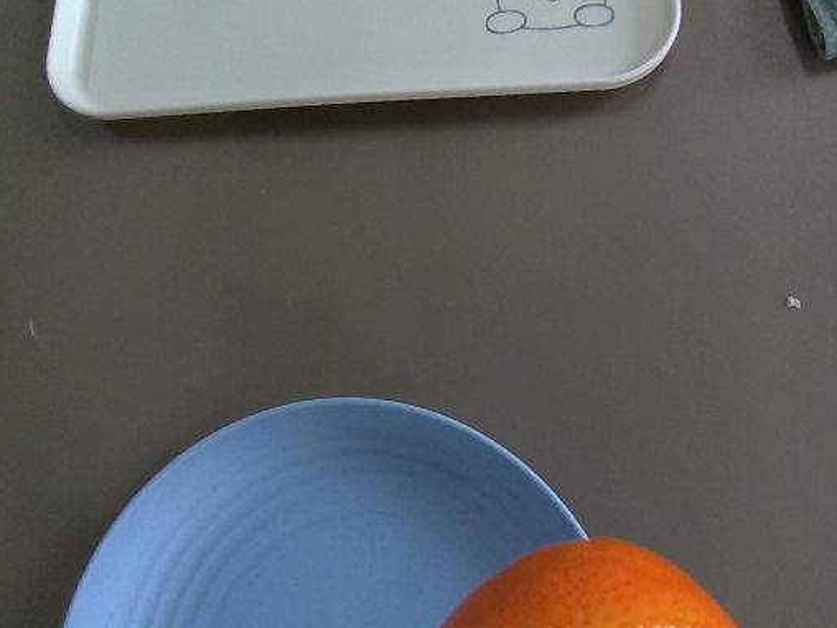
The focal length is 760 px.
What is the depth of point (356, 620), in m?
0.313
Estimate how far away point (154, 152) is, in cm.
37.2
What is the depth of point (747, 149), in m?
0.335
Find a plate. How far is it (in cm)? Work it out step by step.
Position in the image: (183, 20)
Opposite edges: (53, 23), (678, 23)
Size in pixels = 678 - 53 = 625 px
Physical size ≈ 30.9 cm
Distance = focal length · physical size / size in pixels = 760 · 30.9 / 625 = 37.6 cm
